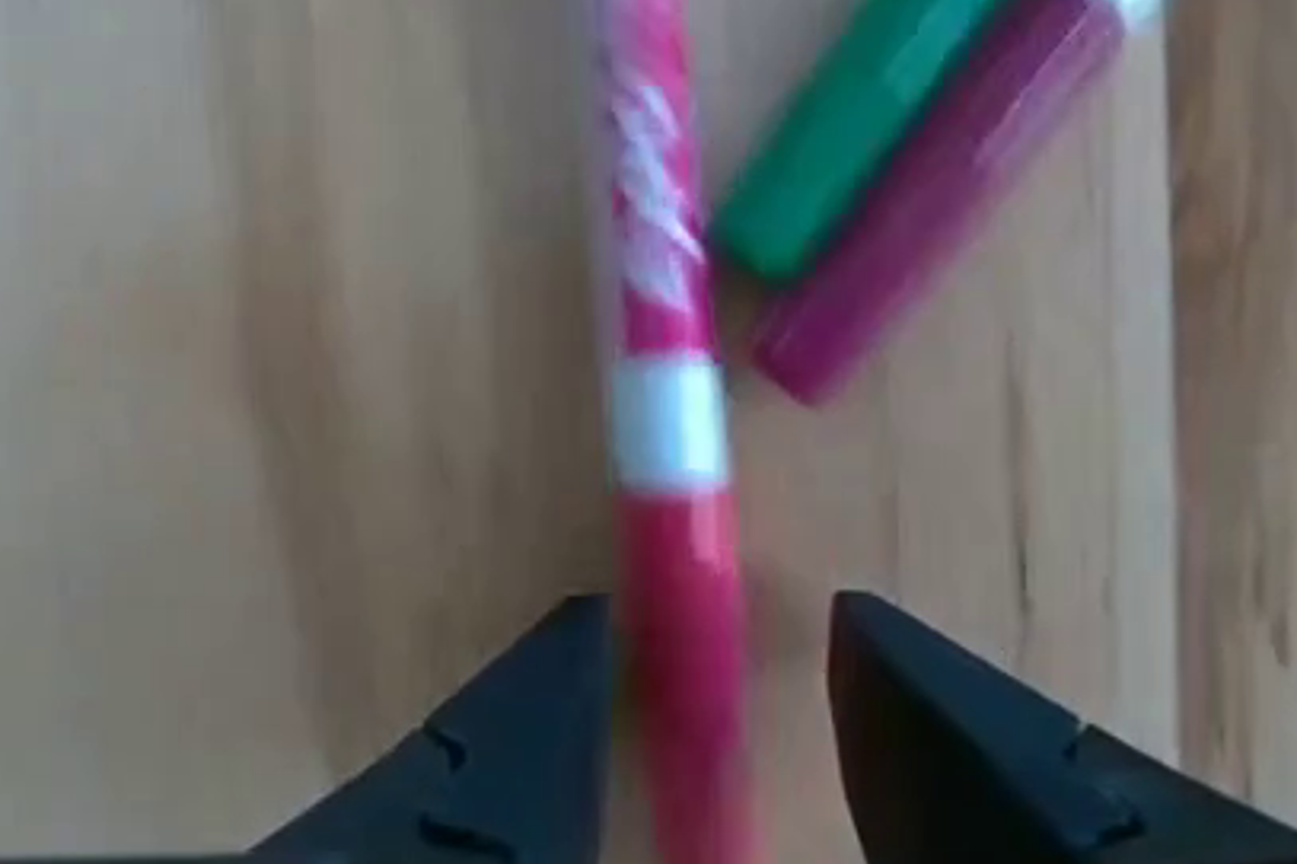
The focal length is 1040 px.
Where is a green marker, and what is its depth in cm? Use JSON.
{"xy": [791, 164], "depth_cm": 10.1}
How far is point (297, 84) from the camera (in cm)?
10.7
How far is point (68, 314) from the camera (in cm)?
11.0
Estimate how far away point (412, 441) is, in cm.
11.2
